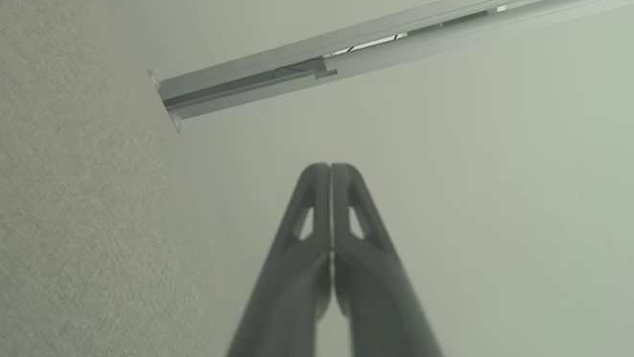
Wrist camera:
Input: Next: the spot at (11, 104) or the spot at (297, 69), which is closer to the camera?
Output: the spot at (11, 104)
Input: I'd like to know which is nearer the camera: the spot at (444, 89) or the spot at (172, 333).
Output: the spot at (172, 333)
Input: Farther one, the spot at (291, 66) or the spot at (61, 259)?
Output: the spot at (291, 66)
Input: For this image, determine the depth of the spot at (236, 89). [centimetres]
Output: 71.6 cm
Input: What is the direct line distance between the spot at (61, 259) and the spot at (297, 69) in centimetres?
Output: 51.9 cm
Input: Estimate how far the spot at (236, 89) lies from the spot at (291, 66) in the physical scene. [centimetres]
Output: 9.2 cm
